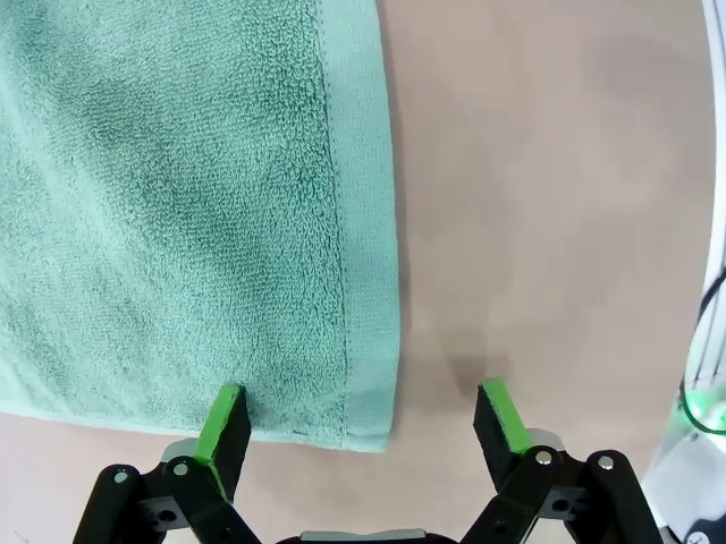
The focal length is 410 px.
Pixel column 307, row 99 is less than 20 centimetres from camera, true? Yes
